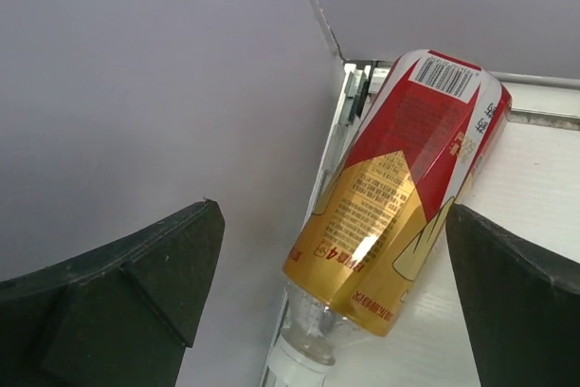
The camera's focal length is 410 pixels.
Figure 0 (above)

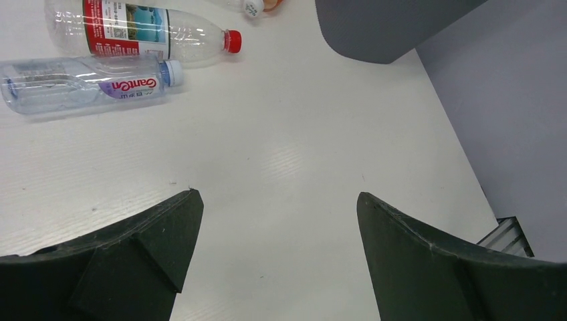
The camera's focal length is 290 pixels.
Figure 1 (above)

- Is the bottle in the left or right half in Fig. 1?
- Left
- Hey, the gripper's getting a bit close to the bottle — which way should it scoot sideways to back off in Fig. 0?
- Left
